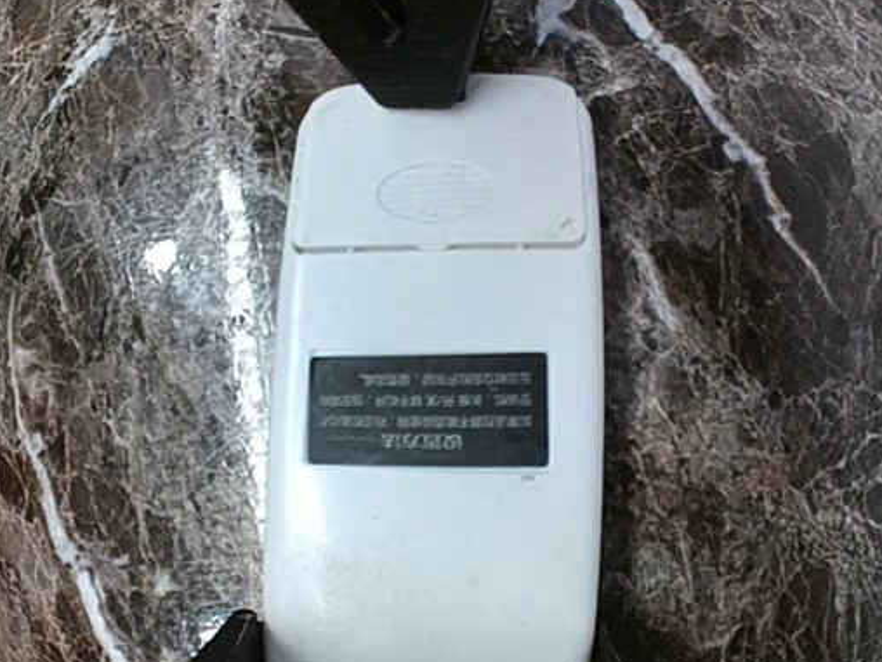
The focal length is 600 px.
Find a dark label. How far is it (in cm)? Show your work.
Position in the image: (381, 409)
Edges: (309, 410), (546, 410)
Size in the image = 546 - 309 = 237 px
Real size ~ 3.6 cm
Distance = focal length * real size / size in the image = 600 * 3.6 / 237 = 9.1 cm
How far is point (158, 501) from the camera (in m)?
0.111
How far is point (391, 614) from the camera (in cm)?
8.4
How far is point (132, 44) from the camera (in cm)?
13.3
